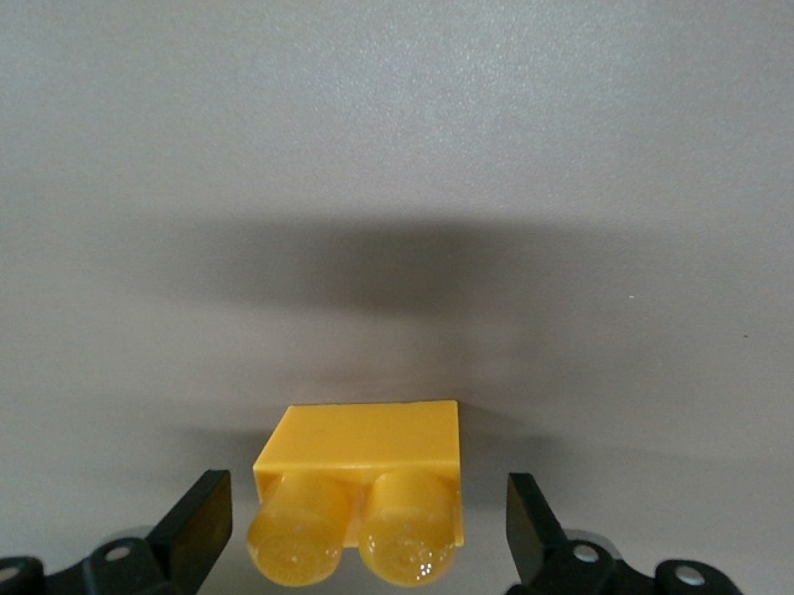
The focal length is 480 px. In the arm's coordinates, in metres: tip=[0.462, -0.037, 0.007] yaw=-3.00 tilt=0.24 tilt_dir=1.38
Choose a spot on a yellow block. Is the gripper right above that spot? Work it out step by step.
Yellow block: pixel (351, 476)
Where the gripper would land: (370, 484)
Gap right in the image ≈ -0.002 m
Gap up in the image ≈ 0.019 m
Image right, in the arm's axes = (cos(yaw), sin(yaw)) = (cos(-3.00), sin(-3.00)) = (-0.990, -0.141)
Image up, in the arm's axes = (-sin(yaw), cos(yaw)) = (0.141, -0.990)
Move = gap right × image right + gap up × image up = -0.002 × (-0.990, -0.141) + 0.019 × (0.141, -0.990) = (0.005, -0.019) m
Goal = tip + move = (0.462, -0.037) + (0.005, -0.019) = (0.467, -0.056) m
Distance to move = √(0.005² + (-0.019)²) = 0.01965 m
Lined up (within 0.02 m)? 0.01965 < 0.02, so yes
